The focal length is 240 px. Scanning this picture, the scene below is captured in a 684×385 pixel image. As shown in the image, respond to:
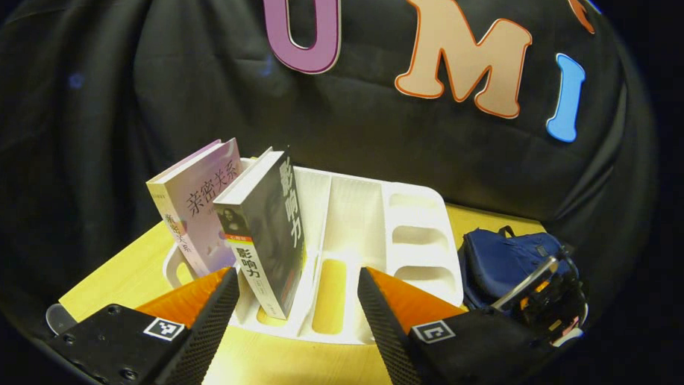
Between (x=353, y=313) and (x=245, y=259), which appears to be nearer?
(x=245, y=259)

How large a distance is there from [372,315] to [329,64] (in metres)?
0.54

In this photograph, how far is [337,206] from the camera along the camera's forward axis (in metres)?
0.41

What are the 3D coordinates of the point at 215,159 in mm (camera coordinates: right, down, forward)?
(-160, -47, 269)

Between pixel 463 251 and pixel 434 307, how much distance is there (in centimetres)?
45.1

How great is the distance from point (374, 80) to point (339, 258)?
17.73 inches

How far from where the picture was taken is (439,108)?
1.674ft

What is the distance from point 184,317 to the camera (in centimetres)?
7.5

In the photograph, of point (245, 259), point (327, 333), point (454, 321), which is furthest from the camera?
point (327, 333)

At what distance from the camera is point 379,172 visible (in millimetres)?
668

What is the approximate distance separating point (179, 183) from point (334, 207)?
0.855 ft

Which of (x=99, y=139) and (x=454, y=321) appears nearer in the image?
(x=454, y=321)

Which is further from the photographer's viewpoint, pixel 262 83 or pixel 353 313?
pixel 262 83

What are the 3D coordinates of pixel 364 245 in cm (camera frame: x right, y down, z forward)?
(4.6, 11.8, 46.2)

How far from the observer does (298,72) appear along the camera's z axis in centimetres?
50.0

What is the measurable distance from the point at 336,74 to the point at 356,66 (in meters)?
0.06

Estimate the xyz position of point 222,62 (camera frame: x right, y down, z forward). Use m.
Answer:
(-0.308, -0.396, 0.490)

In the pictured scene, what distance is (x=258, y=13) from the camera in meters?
0.40

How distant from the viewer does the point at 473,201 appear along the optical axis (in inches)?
26.46

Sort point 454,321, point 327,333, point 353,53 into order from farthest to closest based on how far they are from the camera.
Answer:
point 353,53
point 327,333
point 454,321

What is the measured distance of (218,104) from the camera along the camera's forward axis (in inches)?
22.25

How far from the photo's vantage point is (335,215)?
421 millimetres

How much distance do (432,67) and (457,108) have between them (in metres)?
0.13
